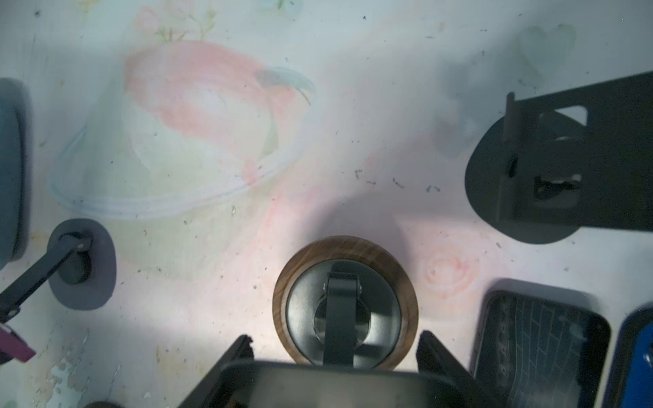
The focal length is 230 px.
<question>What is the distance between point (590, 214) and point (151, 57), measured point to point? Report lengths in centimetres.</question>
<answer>Around 32.4 cm.</answer>
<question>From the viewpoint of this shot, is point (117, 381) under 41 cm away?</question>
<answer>Yes</answer>
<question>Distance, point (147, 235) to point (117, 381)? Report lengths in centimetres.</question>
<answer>Around 13.5 cm, point to point.</answer>
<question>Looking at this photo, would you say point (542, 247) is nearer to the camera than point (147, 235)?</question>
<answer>Yes</answer>
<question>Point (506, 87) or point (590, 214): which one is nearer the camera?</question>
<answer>Looks like point (590, 214).</answer>
